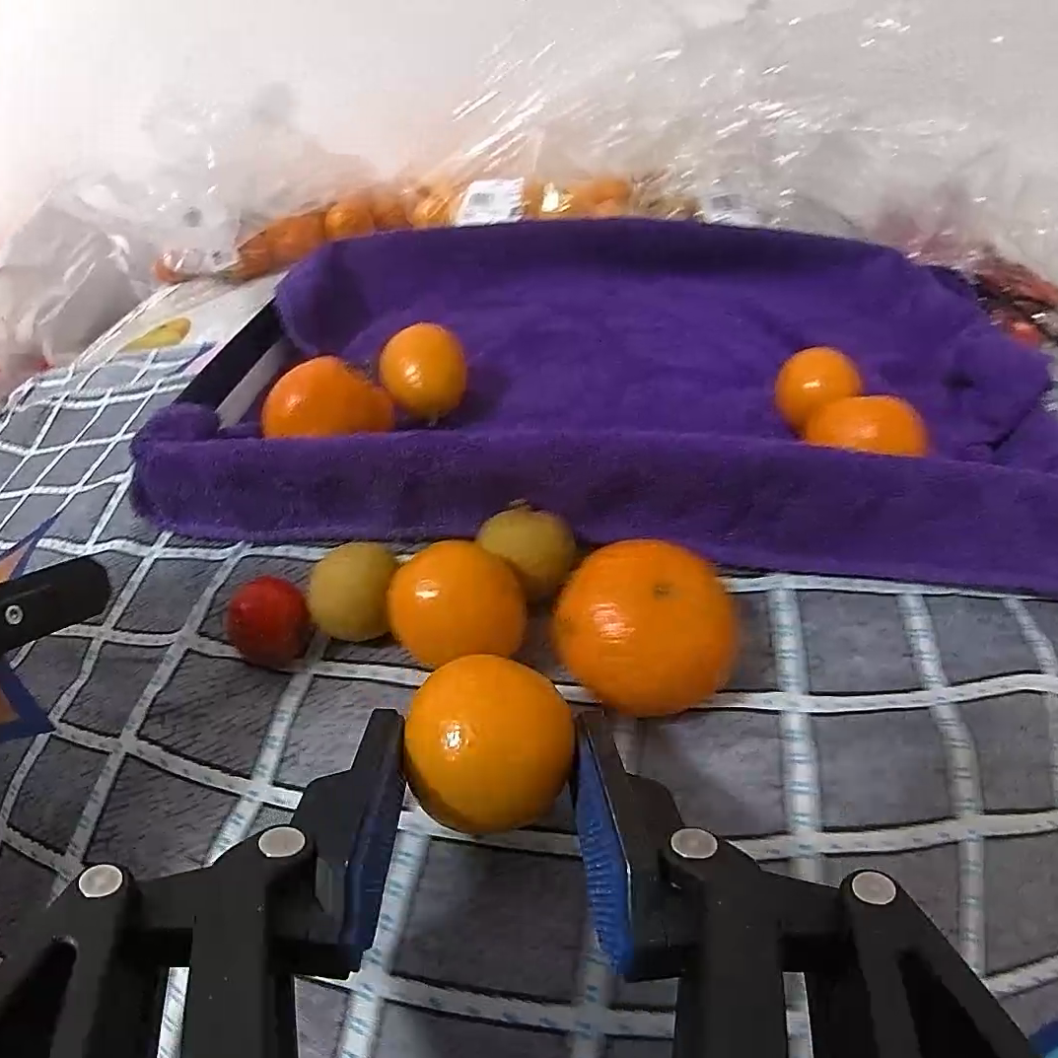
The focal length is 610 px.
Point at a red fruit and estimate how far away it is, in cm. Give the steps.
Position in the image: (267, 620)
Edge pixels: (268, 575), (268, 668)
Size in the image = 668 − 575 = 93 px
True size ≈ 2.5 cm
Depth = focal length × true size ÷ size in the image = 610 × 2.5 ÷ 93 = 16.4 cm
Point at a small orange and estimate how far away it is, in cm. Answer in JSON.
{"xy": [489, 761], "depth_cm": 9.9}
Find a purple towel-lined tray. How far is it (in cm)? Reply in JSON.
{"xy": [625, 495], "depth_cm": 15.4}
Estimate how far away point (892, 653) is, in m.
0.14
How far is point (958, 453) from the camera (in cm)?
17.0
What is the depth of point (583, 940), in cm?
10.2
